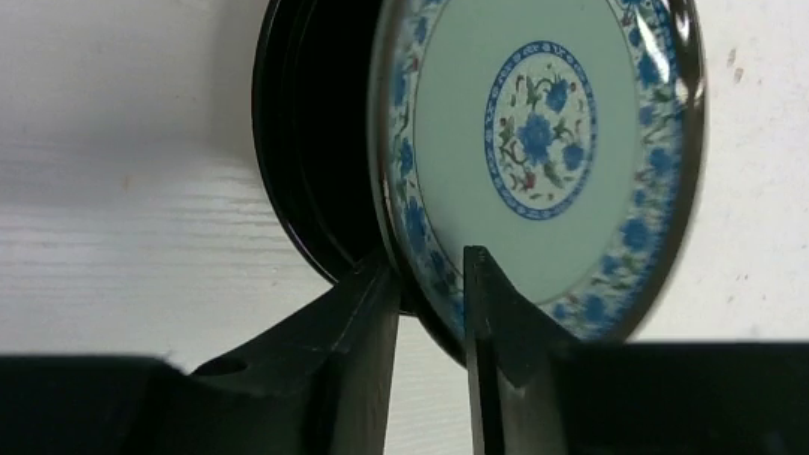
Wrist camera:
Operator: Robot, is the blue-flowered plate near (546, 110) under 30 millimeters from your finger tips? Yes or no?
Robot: No.
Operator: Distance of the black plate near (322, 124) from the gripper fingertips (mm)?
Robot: 48
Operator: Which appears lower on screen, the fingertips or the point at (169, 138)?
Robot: The fingertips.
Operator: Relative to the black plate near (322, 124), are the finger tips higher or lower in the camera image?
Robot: Lower.
